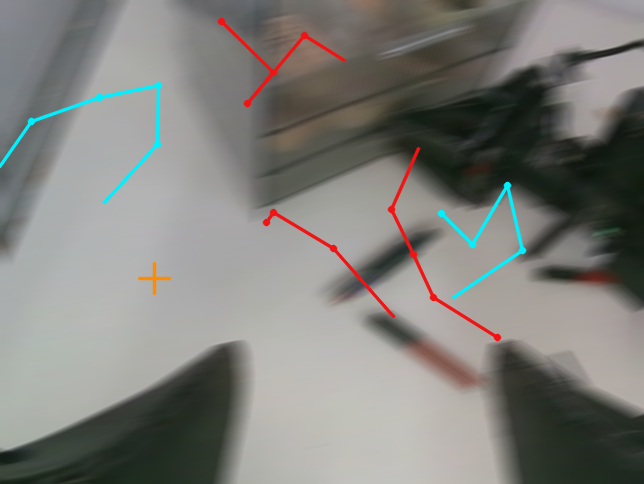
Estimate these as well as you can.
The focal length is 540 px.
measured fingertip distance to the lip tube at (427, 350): 30.1 centimetres
